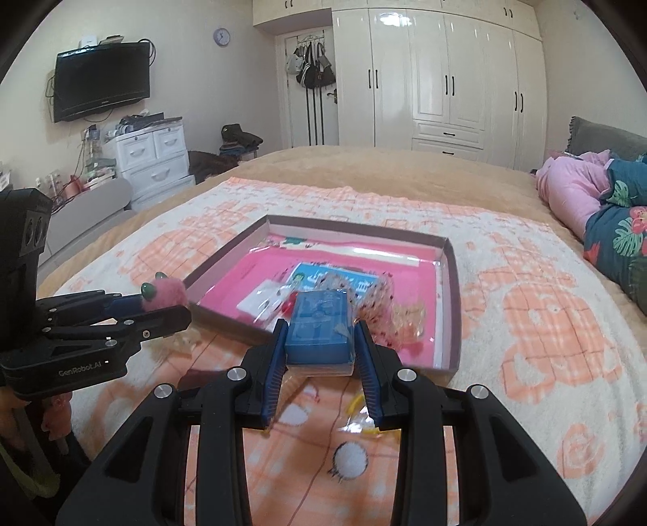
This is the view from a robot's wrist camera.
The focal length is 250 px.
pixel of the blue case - (x=318, y=329)
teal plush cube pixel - Teal plush cube not found.
